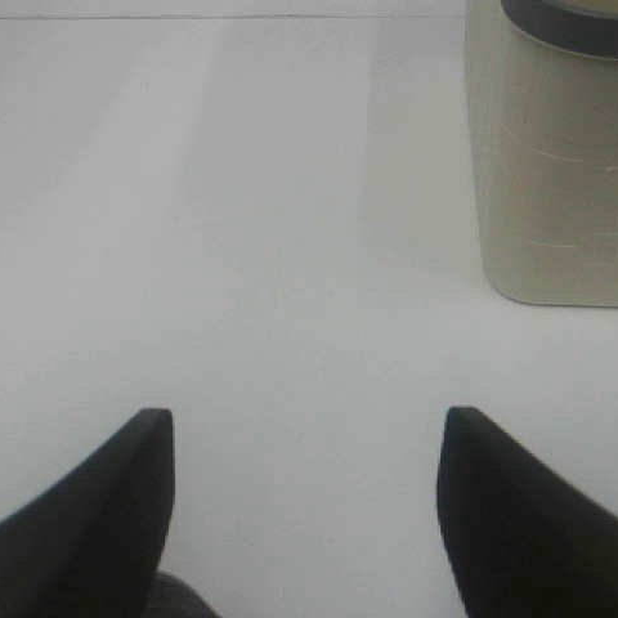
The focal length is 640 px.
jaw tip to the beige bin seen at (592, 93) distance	9.7 inches
